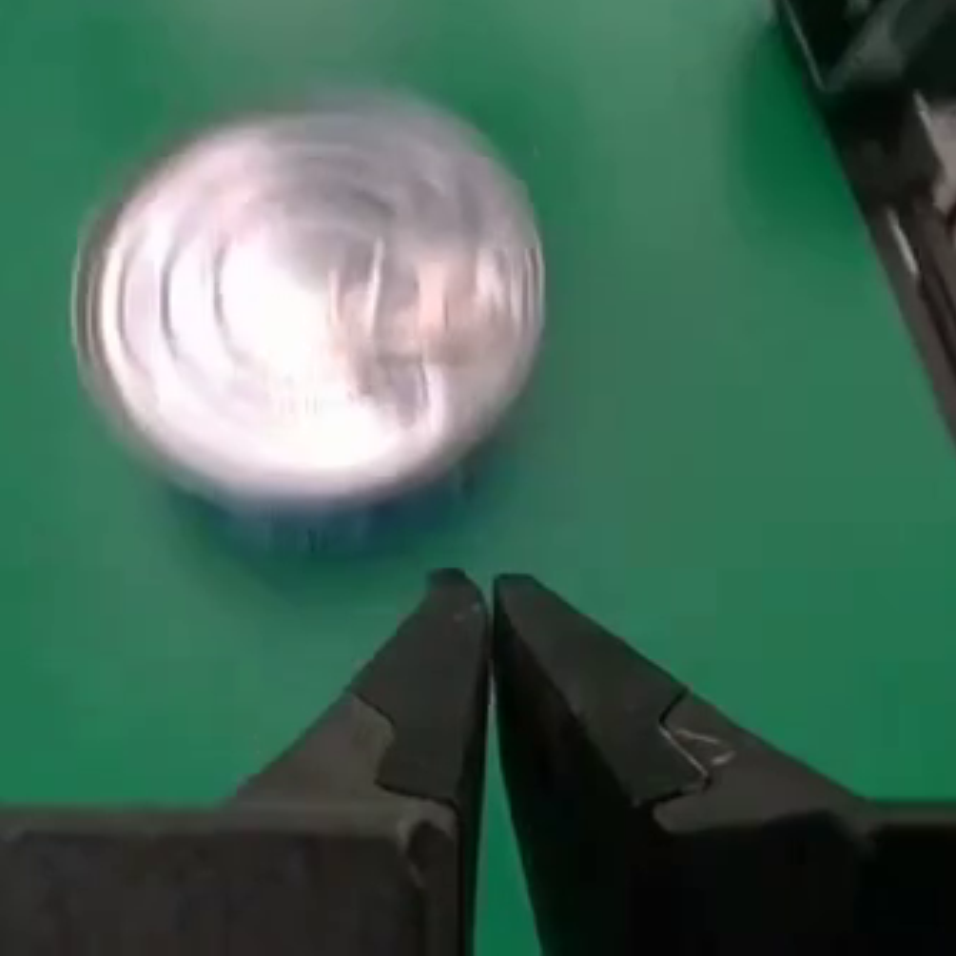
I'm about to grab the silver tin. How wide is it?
8cm.
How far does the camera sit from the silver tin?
17cm.
